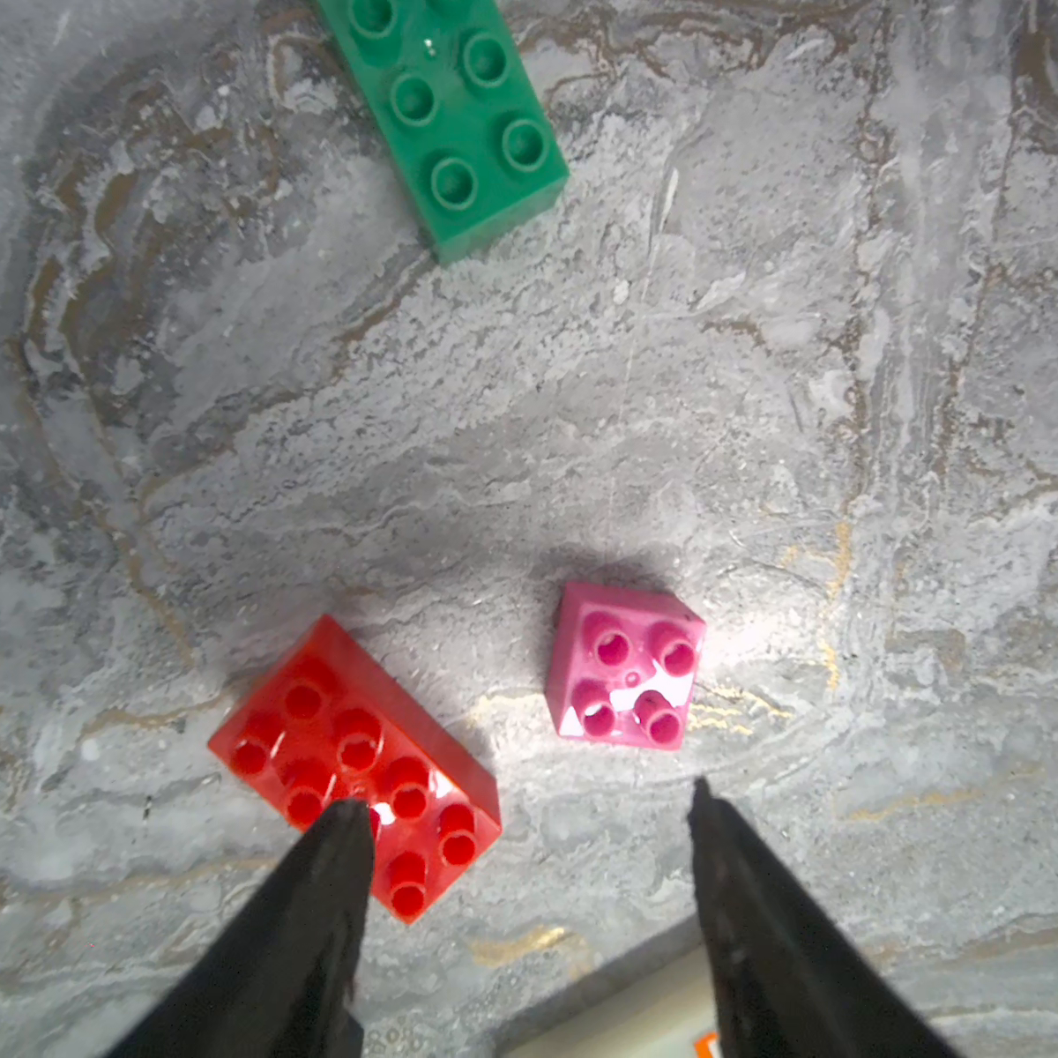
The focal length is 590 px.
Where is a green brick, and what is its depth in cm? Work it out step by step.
Position in the image: (460, 120)
Edge pixels: (381, 133), (523, 65)
Apparent size = √((523 − 381)² + (133 − 65)²) = 157 px
Physical size ≈ 3.2 cm
Distance = focal length × physical size / apparent size = 590 × 3.2 / 157 = 12.0 cm
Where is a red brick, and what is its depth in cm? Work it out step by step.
Position in the image: (341, 741)
Edge pixels: (264, 678), (466, 869)
Apparent size = √((466 − 264)² + (869 − 678)²) = 278 px
Physical size ≈ 6.3 cm
Distance = focal length × physical size / apparent size = 590 × 6.3 / 278 = 13.4 cm
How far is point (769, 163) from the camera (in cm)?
14.8
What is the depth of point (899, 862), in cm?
18.1
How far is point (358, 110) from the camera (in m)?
0.135
